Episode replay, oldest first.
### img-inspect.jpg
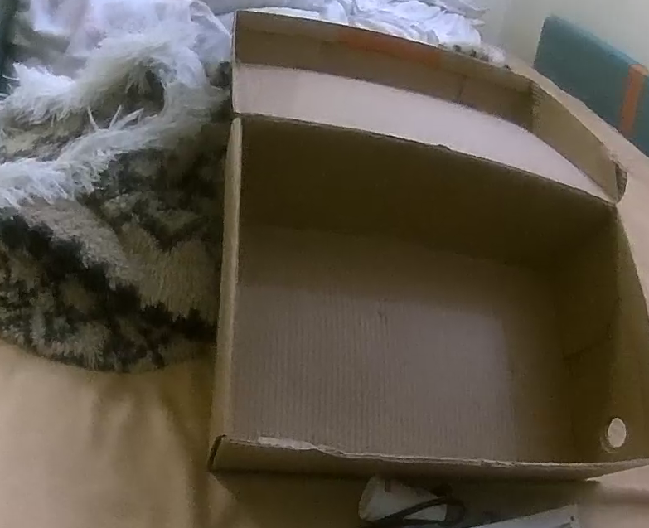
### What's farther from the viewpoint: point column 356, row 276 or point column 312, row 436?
point column 356, row 276

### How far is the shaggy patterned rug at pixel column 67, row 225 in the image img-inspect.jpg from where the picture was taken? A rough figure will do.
29 cm

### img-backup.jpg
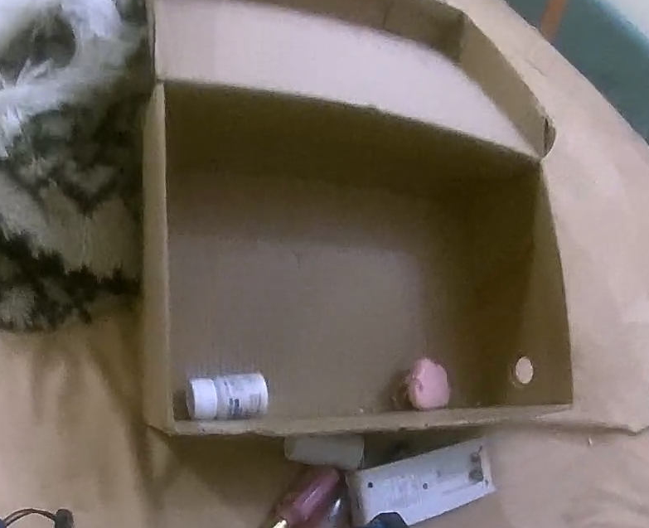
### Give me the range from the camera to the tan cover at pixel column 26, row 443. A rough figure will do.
25 cm

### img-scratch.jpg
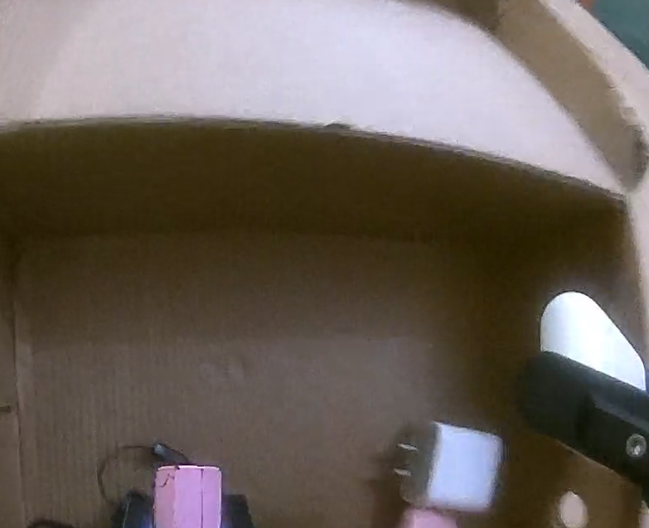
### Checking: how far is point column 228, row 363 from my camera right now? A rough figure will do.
23 cm

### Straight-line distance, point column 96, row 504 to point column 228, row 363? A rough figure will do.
9 cm

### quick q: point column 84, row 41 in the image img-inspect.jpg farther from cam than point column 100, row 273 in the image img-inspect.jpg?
yep

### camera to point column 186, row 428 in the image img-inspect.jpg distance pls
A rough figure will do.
28 cm

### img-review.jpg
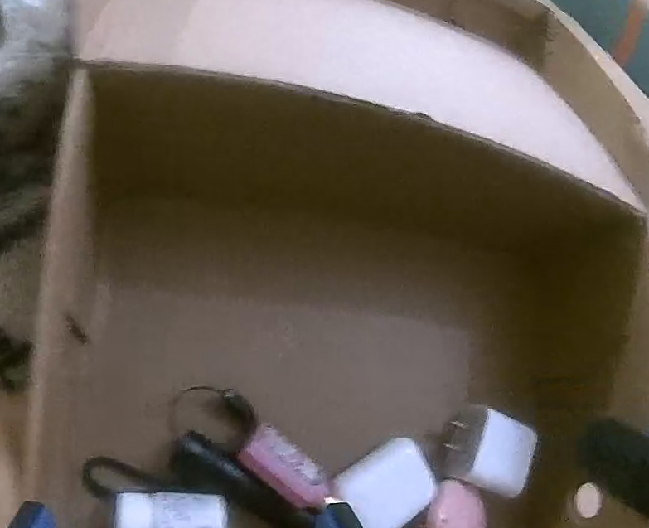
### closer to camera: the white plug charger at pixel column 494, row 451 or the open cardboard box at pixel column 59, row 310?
the open cardboard box

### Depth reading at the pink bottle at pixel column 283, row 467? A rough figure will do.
21 cm

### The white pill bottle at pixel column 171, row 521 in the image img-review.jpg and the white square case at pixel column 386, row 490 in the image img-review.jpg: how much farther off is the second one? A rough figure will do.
4 cm

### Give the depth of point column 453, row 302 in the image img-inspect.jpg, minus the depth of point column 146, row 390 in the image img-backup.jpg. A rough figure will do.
10 cm

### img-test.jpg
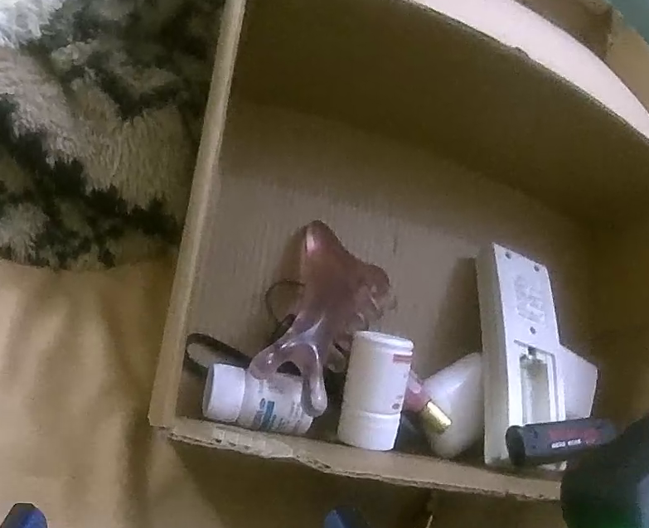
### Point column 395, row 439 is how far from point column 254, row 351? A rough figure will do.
8 cm

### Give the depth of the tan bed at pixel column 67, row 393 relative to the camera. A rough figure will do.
20 cm

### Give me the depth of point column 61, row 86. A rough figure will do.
21 cm

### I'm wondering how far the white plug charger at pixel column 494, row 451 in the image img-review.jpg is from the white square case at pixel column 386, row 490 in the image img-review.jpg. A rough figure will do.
7 cm

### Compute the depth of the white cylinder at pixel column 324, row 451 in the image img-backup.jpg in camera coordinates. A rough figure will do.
30 cm

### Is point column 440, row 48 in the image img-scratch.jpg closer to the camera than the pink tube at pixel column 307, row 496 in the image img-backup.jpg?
yep

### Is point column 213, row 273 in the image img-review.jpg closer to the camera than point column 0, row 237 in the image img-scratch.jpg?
nope

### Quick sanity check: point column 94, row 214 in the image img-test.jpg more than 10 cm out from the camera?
yep

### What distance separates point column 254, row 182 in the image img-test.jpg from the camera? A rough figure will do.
26 cm

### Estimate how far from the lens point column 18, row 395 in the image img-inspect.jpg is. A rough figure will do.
27 cm

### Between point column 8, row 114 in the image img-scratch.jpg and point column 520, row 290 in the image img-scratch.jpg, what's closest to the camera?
point column 8, row 114 in the image img-scratch.jpg

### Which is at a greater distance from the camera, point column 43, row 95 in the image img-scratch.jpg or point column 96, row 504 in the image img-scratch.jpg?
point column 96, row 504 in the image img-scratch.jpg

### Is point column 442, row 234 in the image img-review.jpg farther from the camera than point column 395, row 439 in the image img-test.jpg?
yep

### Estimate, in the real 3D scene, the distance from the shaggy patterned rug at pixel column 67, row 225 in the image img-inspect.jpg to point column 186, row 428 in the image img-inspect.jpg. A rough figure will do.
15 cm

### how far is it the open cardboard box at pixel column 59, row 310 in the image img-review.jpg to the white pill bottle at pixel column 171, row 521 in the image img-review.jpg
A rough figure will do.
11 cm

